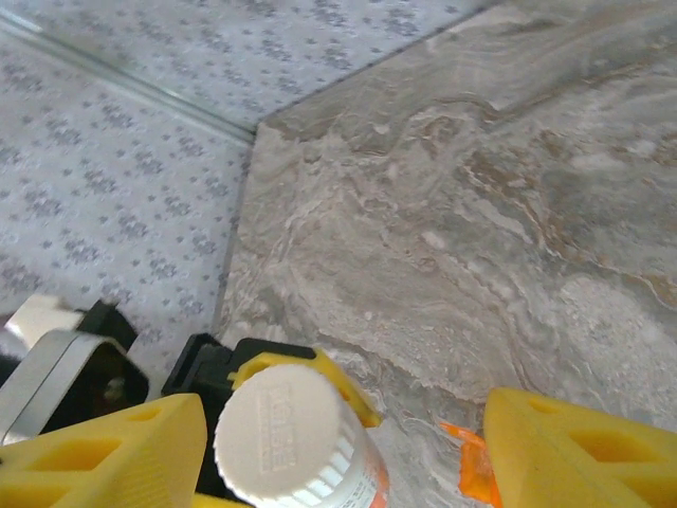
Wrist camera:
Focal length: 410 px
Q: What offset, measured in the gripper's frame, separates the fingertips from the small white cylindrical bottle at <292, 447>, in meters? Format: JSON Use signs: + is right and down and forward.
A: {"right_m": -0.015, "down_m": 0.029, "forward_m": 0.014}
